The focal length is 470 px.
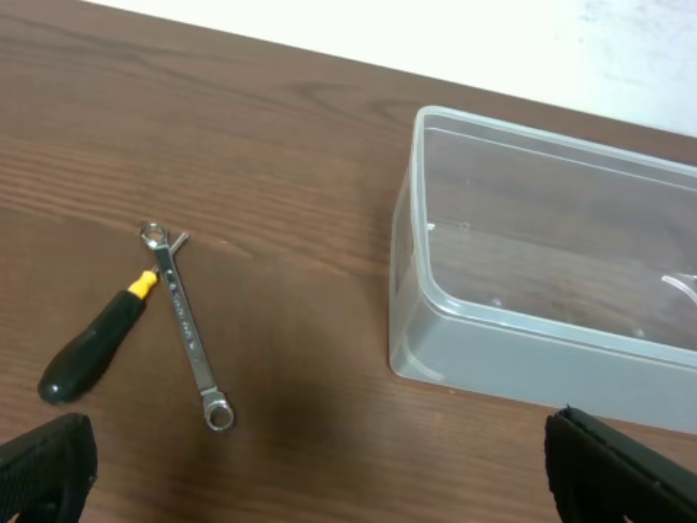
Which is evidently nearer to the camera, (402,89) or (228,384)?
(228,384)

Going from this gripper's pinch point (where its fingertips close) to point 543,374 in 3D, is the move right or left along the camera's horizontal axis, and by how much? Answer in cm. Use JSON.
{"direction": "right", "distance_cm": 11.8}

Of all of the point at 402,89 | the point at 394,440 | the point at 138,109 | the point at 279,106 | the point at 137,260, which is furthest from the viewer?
the point at 402,89

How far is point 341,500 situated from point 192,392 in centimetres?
10.6

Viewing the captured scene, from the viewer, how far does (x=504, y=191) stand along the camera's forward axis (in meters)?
0.390

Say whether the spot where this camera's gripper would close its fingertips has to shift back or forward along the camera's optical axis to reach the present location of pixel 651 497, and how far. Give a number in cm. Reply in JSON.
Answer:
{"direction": "back", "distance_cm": 3.0}

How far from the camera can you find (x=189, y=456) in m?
0.253

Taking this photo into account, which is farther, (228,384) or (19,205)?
(19,205)

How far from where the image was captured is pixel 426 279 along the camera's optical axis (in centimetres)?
24.5

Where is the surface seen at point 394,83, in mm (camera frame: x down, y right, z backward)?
(-221, 56, -589)

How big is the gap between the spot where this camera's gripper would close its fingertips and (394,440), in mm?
206

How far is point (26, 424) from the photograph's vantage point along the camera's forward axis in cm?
24.7

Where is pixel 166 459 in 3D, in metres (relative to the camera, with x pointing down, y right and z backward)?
(0.108, -0.099, -0.250)

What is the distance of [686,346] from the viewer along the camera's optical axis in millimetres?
384

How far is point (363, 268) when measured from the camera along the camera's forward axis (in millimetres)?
377

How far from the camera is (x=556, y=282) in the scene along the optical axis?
40.2cm

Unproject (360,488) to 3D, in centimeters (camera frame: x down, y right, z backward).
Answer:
(12.6, 0.6, -26.1)

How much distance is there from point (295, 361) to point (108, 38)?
1.551ft

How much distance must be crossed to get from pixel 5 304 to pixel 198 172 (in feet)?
0.606

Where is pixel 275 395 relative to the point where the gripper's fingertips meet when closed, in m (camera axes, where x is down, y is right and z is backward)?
(0.049, -0.039, -0.193)

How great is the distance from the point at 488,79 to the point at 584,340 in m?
0.460

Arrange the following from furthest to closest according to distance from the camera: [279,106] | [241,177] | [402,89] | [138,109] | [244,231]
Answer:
[402,89] → [279,106] → [138,109] → [241,177] → [244,231]

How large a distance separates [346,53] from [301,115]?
155 mm

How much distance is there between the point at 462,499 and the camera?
269mm

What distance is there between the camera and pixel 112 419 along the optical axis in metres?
0.257

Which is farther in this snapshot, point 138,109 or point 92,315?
point 138,109

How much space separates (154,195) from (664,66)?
591mm
